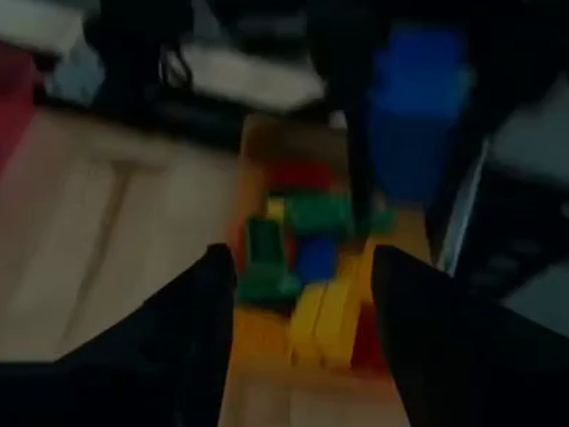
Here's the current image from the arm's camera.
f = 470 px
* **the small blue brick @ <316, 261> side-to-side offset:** right by 3.4 centimeters
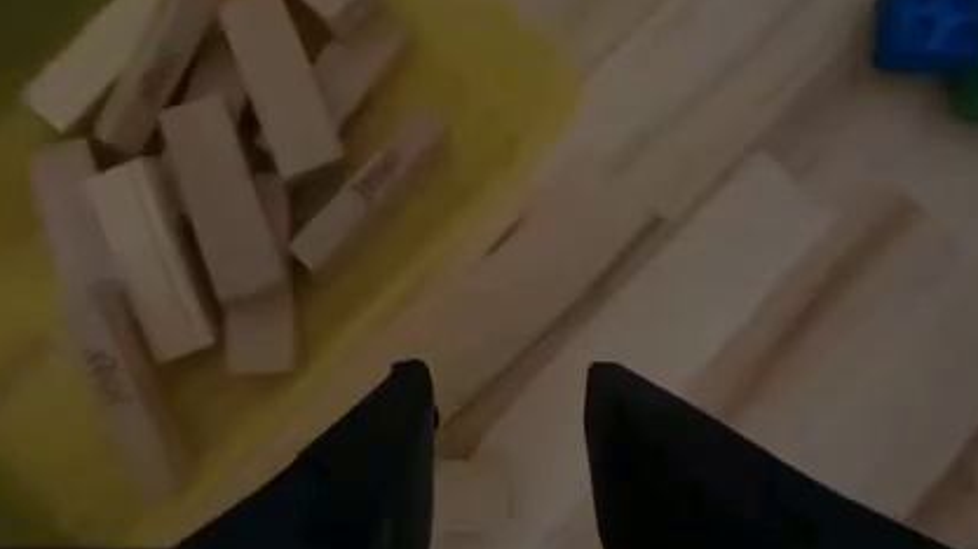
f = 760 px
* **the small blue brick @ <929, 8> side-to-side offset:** right by 18.1 centimeters
